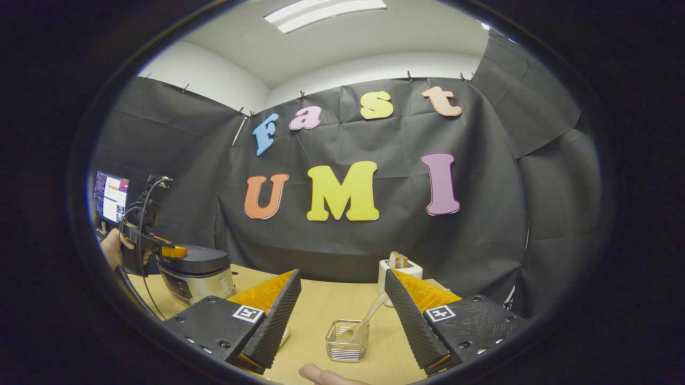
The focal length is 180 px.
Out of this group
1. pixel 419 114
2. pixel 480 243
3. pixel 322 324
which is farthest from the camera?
pixel 419 114

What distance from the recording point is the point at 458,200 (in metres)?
0.609

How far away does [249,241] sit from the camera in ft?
3.080

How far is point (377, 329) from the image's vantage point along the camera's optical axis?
364 millimetres

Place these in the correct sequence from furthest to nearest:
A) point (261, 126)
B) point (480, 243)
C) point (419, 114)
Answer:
point (261, 126)
point (419, 114)
point (480, 243)

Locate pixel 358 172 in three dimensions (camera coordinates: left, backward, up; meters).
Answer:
(-0.088, -0.792, 0.191)

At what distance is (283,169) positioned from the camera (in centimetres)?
99.1

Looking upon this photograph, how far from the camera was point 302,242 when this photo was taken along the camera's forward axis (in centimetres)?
83.0

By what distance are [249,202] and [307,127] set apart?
25.66 inches

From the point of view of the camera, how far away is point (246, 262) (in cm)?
95.3

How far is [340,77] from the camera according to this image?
71.23 inches

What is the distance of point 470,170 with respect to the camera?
1.967 feet

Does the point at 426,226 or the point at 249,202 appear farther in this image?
the point at 249,202

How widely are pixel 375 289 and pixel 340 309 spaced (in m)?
0.237

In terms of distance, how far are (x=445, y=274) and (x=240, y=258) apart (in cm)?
116.4

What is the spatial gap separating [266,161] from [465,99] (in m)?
1.335

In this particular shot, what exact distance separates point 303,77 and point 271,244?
10.078 ft

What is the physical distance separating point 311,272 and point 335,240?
0.222m

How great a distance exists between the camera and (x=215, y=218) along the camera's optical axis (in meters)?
1.050

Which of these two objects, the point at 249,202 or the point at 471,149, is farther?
the point at 249,202

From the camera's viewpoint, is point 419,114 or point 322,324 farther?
point 419,114

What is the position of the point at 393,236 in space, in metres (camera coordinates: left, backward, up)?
(-0.223, -0.698, -0.129)

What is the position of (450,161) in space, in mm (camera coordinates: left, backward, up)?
(-480, -623, 230)
